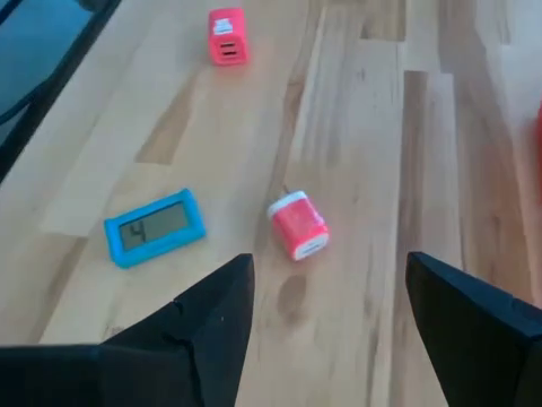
Of the red-pink charger at pixel (227,36) and the pale pink plug at pixel (298,226), which sits deeper in the scene?
A) the red-pink charger
B) the pale pink plug
Answer: A
What is the distance between the camera and point (157,172)?
A) 0.302 m
B) 0.209 m
Answer: A
nearer the camera? point (338,287) or point (296,83)
A) point (296,83)
B) point (338,287)
Answer: B
Which one is closer up, point (232,170) or point (212,304)?
A) point (232,170)
B) point (212,304)
Answer: B
